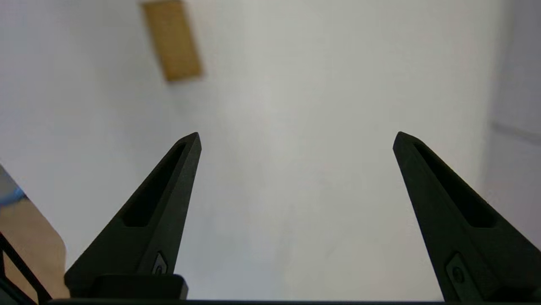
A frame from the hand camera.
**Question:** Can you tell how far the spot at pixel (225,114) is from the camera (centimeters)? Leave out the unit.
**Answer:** 33

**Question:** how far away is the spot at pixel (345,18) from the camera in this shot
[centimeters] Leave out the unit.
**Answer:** 33

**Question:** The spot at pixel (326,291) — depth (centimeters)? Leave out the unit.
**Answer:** 48

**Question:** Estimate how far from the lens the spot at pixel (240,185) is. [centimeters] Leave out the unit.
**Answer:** 36

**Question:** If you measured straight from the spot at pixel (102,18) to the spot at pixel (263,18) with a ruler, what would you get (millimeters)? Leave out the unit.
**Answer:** 161

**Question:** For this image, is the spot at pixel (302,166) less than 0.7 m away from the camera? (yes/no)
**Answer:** yes

